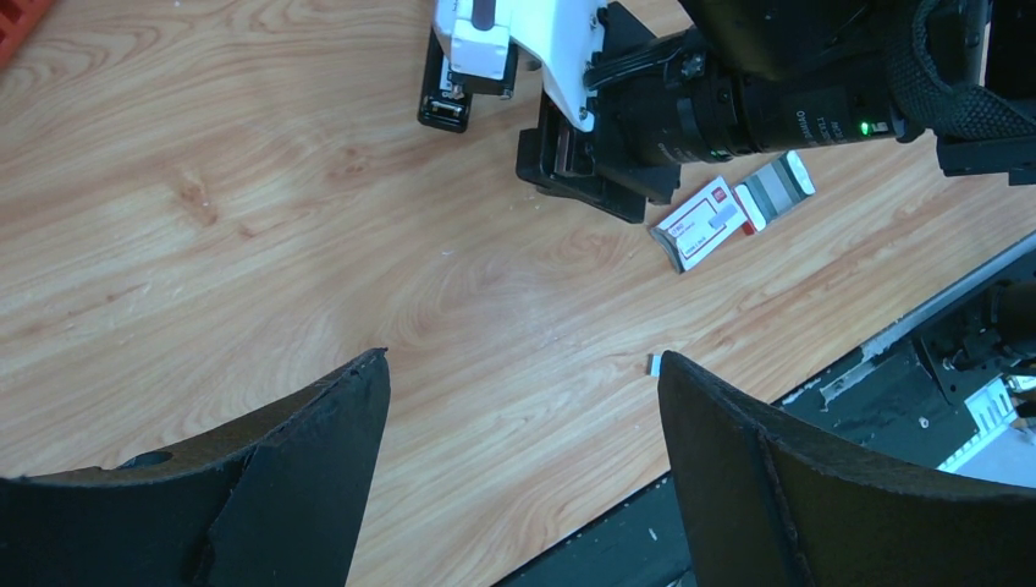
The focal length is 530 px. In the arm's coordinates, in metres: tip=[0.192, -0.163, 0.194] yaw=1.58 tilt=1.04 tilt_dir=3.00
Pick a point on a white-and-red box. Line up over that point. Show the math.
White-and-red box: pixel (710, 217)
Going straight down, the gripper lands at: (449, 362)
Gap right in the picture ≈ 0.181 m
Gap up in the picture ≈ 0.105 m
Picture right, in the arm's axes = (cos(yaw), sin(yaw)) = (cos(1.58), sin(1.58)) = (-0.009, 1.000)
Picture up, in the arm's axes = (-sin(yaw), cos(yaw)) = (-1.000, -0.009)
Move = gap right × picture right + gap up × picture up = 0.181 × (-0.009, 1.000) + 0.105 × (-1.000, -0.009) = (-0.107, 0.180) m
Goal = tip + move = (0.192, -0.163) + (-0.107, 0.180) = (0.085, 0.017) m
Length of the move = √((-0.107)² + 0.180²) = 0.209 m
Lined up to begin with (within 0.02 m)? 0.209 ≥ 0.02, so no
